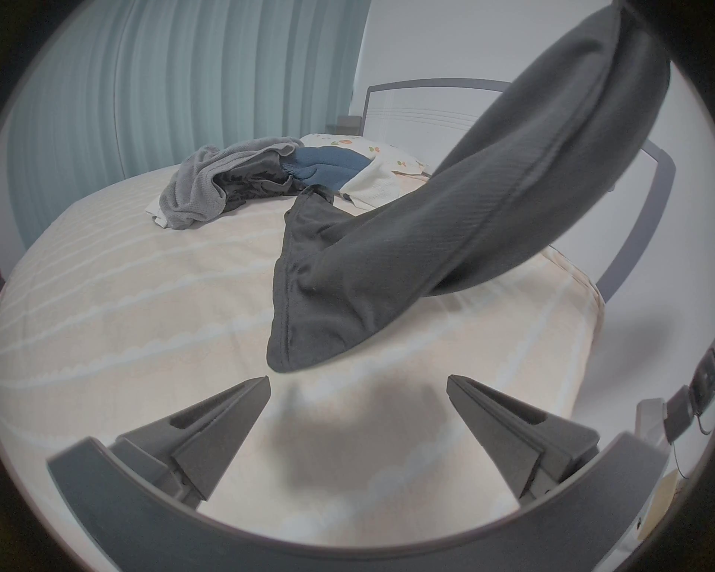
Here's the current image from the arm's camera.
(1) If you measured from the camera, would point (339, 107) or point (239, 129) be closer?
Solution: point (239, 129)
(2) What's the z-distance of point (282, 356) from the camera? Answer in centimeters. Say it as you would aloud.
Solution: fourteen centimetres
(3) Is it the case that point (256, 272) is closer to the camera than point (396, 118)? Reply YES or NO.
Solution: YES
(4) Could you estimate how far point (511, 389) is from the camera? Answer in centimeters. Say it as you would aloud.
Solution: fourteen centimetres
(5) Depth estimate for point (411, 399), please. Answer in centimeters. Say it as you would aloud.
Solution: thirteen centimetres
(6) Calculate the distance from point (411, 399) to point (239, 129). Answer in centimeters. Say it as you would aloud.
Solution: one hundred sixty-two centimetres
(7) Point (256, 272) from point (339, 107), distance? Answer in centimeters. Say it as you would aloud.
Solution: one hundred seventy centimetres
